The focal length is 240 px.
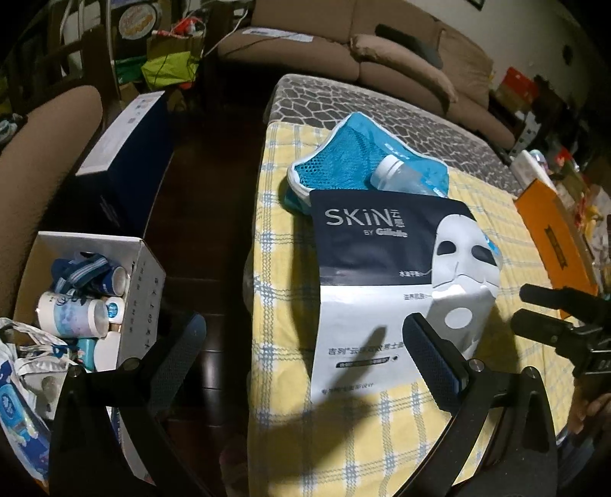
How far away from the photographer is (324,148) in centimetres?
22.0

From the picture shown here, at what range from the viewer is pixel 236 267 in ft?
1.949

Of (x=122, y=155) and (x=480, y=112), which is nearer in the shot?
(x=122, y=155)

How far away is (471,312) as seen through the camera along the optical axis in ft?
0.464

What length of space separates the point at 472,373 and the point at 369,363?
83 millimetres

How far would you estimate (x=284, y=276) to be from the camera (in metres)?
0.172

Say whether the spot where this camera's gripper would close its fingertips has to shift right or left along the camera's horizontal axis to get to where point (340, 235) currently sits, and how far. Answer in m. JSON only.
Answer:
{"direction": "right", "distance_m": 0.023}

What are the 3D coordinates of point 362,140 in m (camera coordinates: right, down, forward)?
(0.069, -0.125, 0.252)

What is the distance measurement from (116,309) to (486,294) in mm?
456

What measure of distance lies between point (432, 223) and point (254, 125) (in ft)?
3.280

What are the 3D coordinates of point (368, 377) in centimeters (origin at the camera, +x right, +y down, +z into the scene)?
(4.3, 8.7, 13.6)

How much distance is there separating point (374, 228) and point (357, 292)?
49 mm

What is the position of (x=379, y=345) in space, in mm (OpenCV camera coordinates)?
(46, 61, 130)

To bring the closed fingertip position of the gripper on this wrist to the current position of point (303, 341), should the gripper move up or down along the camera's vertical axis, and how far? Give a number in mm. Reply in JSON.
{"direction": "down", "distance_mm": 28}

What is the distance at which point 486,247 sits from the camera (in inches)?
6.35

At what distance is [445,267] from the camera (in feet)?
0.469

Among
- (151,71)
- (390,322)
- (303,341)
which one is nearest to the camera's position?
(390,322)

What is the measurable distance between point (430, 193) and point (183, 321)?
0.211 metres

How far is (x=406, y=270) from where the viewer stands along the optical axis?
136mm

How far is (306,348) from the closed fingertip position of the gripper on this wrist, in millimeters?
37

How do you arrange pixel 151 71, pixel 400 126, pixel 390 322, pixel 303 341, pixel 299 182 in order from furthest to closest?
pixel 151 71 > pixel 400 126 > pixel 299 182 > pixel 303 341 > pixel 390 322

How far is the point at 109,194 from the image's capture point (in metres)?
0.381

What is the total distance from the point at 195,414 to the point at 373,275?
1.743ft

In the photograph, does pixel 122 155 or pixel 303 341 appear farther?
pixel 122 155

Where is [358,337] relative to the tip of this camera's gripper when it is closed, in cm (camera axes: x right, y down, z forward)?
(3.2, 1.7, -0.4)

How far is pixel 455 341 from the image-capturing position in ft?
0.481

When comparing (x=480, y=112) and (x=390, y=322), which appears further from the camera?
(x=480, y=112)
